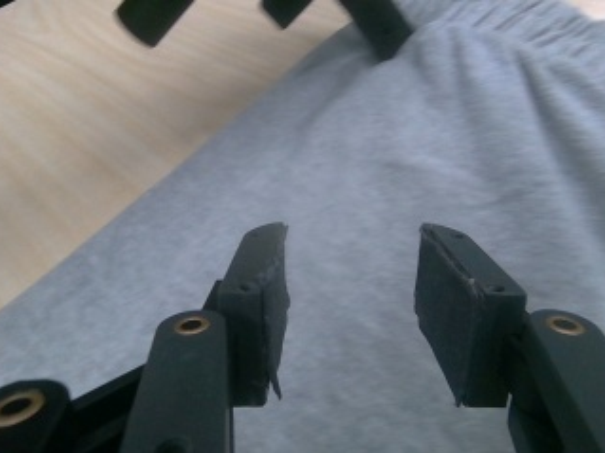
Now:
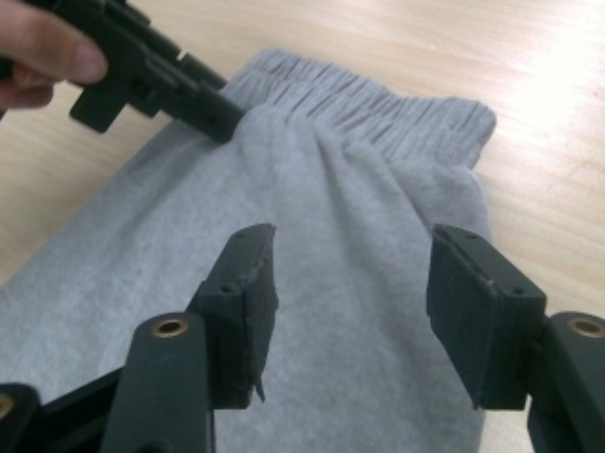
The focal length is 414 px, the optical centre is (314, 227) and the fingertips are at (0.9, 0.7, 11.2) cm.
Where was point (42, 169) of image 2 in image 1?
[191, 75]
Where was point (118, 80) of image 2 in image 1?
out of view
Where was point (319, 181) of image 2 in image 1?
[523, 87]
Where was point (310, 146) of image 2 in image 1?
[506, 56]
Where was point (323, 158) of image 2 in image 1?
[523, 68]
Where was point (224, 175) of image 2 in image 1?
[403, 83]
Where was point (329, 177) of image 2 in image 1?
[531, 85]
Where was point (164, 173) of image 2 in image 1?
[330, 80]
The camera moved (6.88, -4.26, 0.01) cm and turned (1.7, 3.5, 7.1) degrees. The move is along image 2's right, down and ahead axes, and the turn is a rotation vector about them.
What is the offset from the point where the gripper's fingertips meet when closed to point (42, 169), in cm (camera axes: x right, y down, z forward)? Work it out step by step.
Same point in image 1: (191, 75)
Lens distortion: small
Without the rotation = (191, 75) rotated by (-1.7, -3.5, -7.1) degrees = (147, 104)
Shift in x = 147 - 42 = 105 px
Pixels from centre = 147 - 314 = -167 px
Depth = (focal length × move right - pixels from centre × move ahead) / shift = (414 × 6.88 - (-167) × 0.01) / 105 = (2848.32 - (-1.67)) / 105 = 2849.99 / 105 = 27.1 cm
Right of the camera ≈ -18.0 cm
Down from the camera ≈ -3.8 cm
From the fingertips = (right, down, depth) - fingertips = (-18.0, -3.8, 27.1) - (0.9, 0.7, 11.2) = (-18.9, -4.5, 15.9) cm
Between the fingers? no
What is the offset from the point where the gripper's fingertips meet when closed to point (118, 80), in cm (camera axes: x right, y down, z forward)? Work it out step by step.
Same point in image 1: out of view, so can't triangulate
Depth ≈ 17.5 cm
Right of the camera = (x - centre x) × depth / focal length = (118 - 314) × 17.5 / 414 = -8.3 cm
Down from the camera = (y - centre y) × depth / focal length = (80 - 227) × 17.5 / 414 = -6.2 cm
From the fingertips = (right, down, depth) - fingertips = (-8.3, -6.2, 17.5) - (0.9, 0.7, 11.2) = (-9.2, -6.9, 6.3) cm
Between the fingers? no
